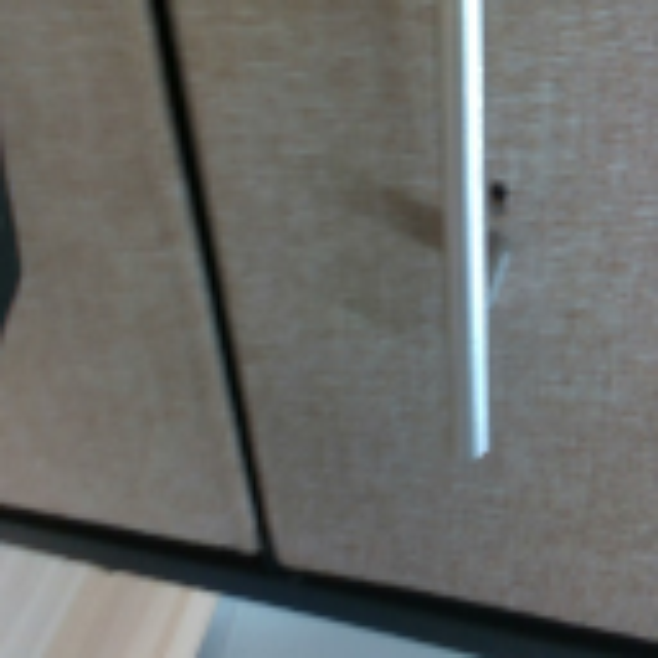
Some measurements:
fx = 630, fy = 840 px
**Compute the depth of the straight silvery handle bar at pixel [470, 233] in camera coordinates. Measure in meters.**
About 0.176 m

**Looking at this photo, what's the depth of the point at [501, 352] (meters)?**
About 0.207 m

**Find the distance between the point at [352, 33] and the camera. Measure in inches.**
About 7.1 in

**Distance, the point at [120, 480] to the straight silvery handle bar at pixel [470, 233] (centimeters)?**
About 19.9 cm

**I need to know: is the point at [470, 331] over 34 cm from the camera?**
Nope

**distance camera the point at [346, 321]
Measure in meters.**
About 0.224 m

